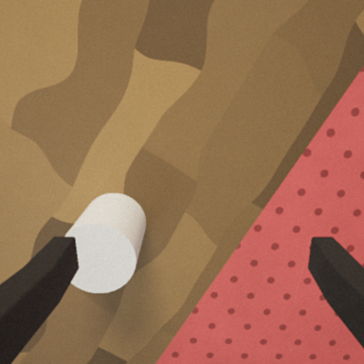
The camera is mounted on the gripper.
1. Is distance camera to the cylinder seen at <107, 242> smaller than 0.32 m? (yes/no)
Yes
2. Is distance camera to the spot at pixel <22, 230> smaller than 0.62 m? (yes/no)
Yes
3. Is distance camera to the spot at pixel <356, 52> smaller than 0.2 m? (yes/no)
No
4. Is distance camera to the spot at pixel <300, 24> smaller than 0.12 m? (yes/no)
No
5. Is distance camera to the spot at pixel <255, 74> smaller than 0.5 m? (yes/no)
Yes
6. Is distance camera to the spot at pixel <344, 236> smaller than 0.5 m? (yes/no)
Yes
